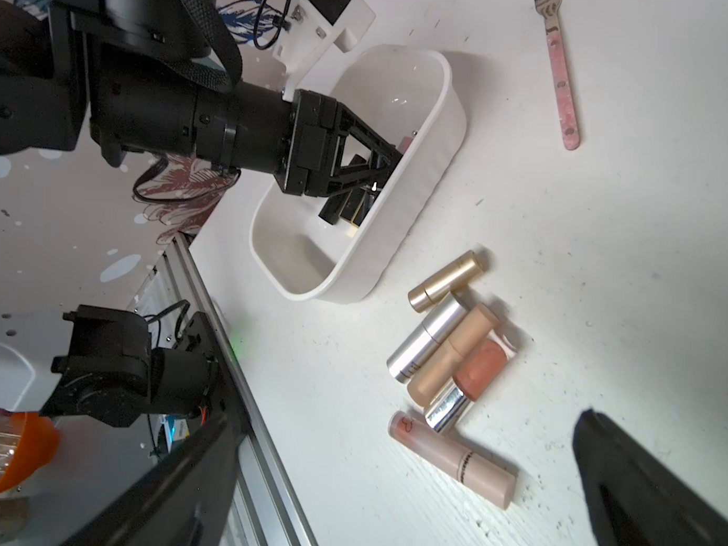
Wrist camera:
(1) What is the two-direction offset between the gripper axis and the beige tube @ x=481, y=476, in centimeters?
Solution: 5 centimeters right / 13 centimeters down
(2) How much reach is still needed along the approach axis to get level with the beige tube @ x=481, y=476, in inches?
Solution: 3 inches
